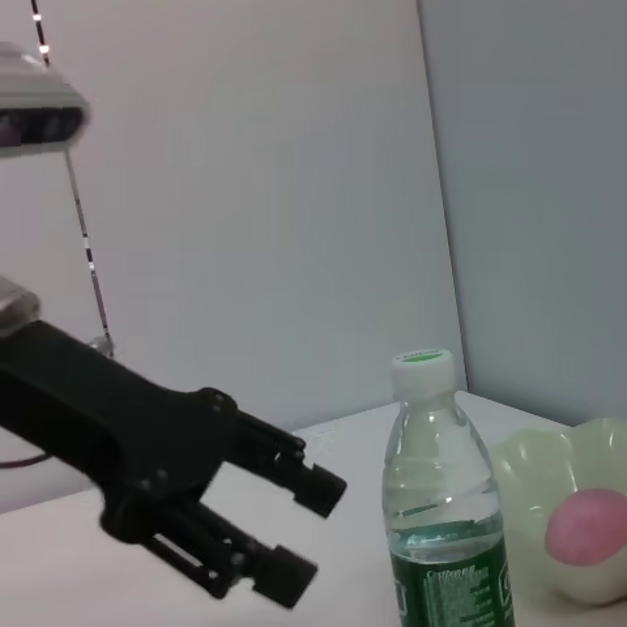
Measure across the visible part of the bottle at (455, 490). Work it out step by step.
Real size ≈ 5.7 cm
Endpoints: (382, 500), (496, 485)
Size in the image = √((496 − 382)² + (500 − 485)²) = 115 px
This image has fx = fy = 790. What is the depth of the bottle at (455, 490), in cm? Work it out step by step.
Depth = focal length × real size ÷ size in the image = 790 × 5.7 ÷ 115 = 39.2 cm
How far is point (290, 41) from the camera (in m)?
0.862
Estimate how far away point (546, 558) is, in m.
0.443
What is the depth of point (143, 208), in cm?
81.7
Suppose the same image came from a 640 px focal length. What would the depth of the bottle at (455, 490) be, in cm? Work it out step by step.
Depth = focal length × real size ÷ size in the image = 640 × 5.7 ÷ 115 = 31.7 cm
